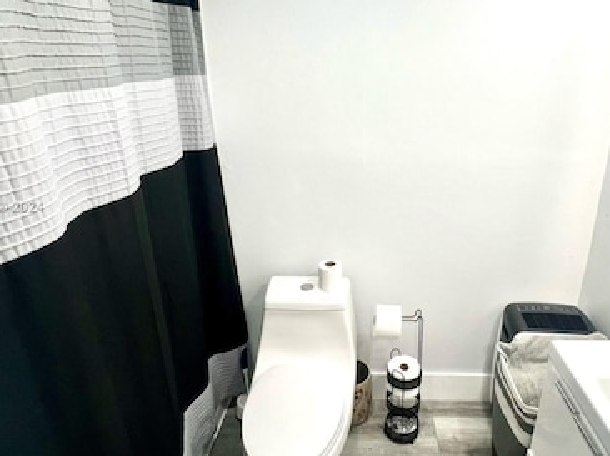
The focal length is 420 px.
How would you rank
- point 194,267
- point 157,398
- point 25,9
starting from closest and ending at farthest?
point 25,9 → point 157,398 → point 194,267

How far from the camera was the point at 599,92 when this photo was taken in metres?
1.46

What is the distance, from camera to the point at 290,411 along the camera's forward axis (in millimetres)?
1513

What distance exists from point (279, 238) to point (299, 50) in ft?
2.59

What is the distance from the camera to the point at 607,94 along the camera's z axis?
1456 mm

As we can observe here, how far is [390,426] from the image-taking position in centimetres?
188

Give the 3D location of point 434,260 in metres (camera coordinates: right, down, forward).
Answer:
(0.59, 0.14, 1.82)

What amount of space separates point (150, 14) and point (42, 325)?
0.92m

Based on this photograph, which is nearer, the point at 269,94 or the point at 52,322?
the point at 52,322

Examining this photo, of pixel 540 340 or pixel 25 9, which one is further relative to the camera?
pixel 540 340

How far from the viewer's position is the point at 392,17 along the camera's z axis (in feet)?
4.88

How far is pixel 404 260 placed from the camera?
6.04 feet

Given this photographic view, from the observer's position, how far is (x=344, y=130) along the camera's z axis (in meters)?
1.67

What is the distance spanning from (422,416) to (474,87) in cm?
152

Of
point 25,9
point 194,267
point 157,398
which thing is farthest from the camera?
point 194,267

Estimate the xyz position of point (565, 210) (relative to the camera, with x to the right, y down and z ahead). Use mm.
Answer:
(1122, -76, 1648)

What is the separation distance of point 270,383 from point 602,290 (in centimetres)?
138

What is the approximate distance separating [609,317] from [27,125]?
1932 mm

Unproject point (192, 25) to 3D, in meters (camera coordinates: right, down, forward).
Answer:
(-0.38, -0.72, 1.52)

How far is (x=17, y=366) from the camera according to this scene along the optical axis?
34.4 inches

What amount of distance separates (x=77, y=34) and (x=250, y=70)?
0.72 metres

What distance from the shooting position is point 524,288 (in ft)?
5.90

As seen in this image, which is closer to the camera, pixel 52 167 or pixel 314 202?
pixel 52 167
